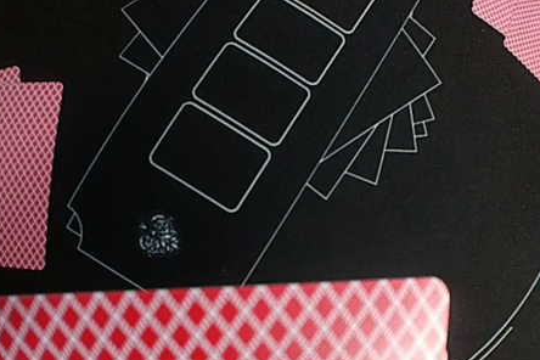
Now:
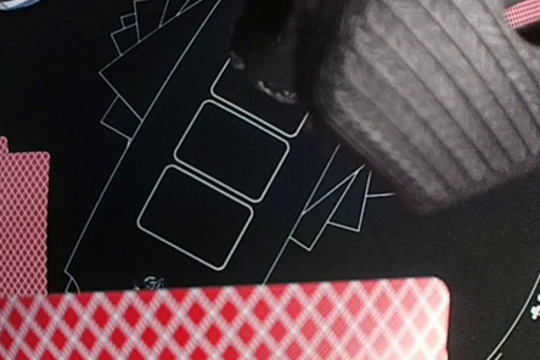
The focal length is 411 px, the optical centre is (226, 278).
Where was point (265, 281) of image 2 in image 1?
[278, 228]
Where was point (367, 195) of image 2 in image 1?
[386, 149]
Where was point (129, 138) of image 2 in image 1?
[147, 73]
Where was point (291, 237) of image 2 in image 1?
[307, 184]
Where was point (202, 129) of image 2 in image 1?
[223, 69]
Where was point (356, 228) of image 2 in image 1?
[374, 181]
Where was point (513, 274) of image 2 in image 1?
[526, 246]
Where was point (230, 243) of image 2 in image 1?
[245, 186]
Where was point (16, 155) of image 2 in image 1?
[28, 84]
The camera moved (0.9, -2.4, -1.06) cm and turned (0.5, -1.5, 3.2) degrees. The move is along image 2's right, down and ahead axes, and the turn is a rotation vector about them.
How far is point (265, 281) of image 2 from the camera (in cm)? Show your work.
Same point in image 1: (278, 228)
Lens distortion: small
With the camera's turn undone = (278, 228) rotated by (-0.5, 1.5, -3.2) degrees = (286, 228)
Parallax in y = 228 − 281 = -53 px
Pixels from centre = 228 − 278 = -50 px
Depth = (focal length × move down − pixels from centre × move ahead) / parallax = (411 × (-2.4) − (-50) × (-1.06)) / (-53) = (-986.4 − 53) / (-53) = -1039.4 / (-53) = 19.6 cm
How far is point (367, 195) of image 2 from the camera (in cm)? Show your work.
Same point in image 1: (386, 149)
Lens distortion: too large to triangulate
Depth by eye ≈ 18.9 cm
